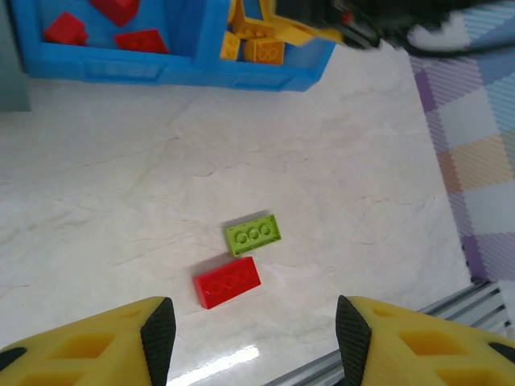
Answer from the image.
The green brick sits 10 in from the gripper's fingertips.
